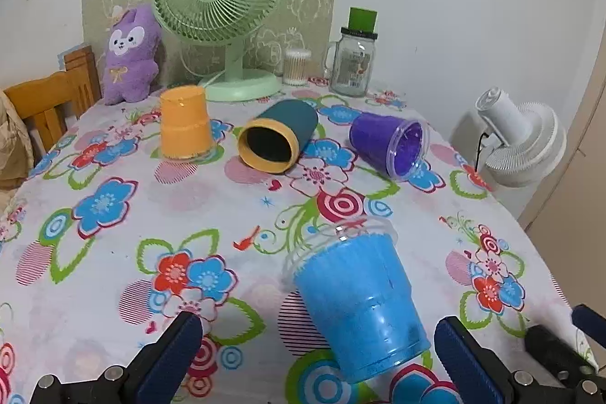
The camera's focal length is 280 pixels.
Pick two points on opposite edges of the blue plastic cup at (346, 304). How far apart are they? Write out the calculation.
True size ≈ 5.9 cm
Opposite edges: (312, 323), (406, 274)
Apparent size = √((406 - 312)² + (323 - 274)²) = 106 px
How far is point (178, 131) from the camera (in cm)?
27.0
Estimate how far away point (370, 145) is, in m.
0.309
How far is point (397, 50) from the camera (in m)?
0.575
